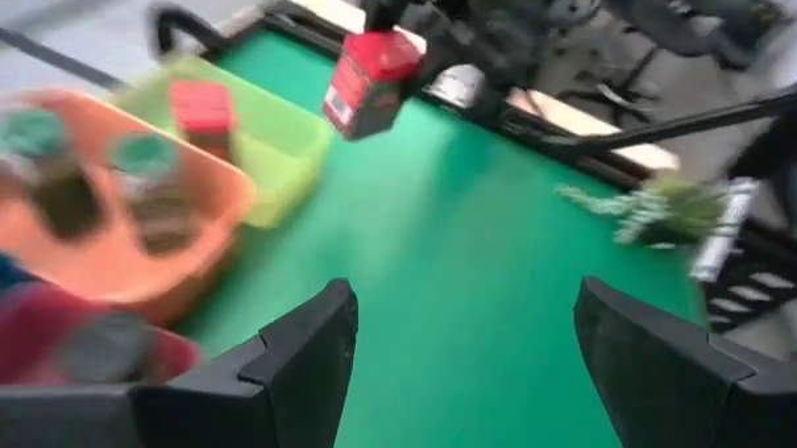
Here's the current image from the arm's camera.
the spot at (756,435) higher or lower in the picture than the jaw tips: lower
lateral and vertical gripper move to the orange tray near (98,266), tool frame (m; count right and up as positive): [-0.287, -0.098]
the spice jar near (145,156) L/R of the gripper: left
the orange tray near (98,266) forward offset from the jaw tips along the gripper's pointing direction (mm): 225
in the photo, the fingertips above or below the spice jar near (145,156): below
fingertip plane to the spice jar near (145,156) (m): 0.212
